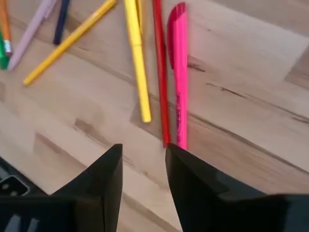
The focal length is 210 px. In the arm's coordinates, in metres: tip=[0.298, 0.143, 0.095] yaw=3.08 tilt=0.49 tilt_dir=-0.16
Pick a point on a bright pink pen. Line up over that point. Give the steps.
Bright pink pen: pixel (177, 71)
Going straight down, the gripper lands at: (189, 107)
Gap right in the image ~ -0.012 m
Gap up in the image ~ 0.032 m
Image right, in the arm's axes = (cos(yaw), sin(yaw)) = (cos(3.08), sin(3.08)) = (-0.998, 0.062)
Image up, in the arm's axes = (-sin(yaw), cos(yaw)) = (-0.062, -0.998)
Move = gap right * image right + gap up * image up = -0.012 * (-0.998, 0.062) + 0.032 * (-0.062, -0.998) = (0.010, -0.033) m
Target = tip + move = (0.298, 0.143) + (0.010, -0.033) = (0.308, 0.110) m
Distance to move = sqrt(0.010**2 + (-0.033)**2) = 0.034 m
Already lined up (within 0.02 m)? 0.034 >= 0.02, so no
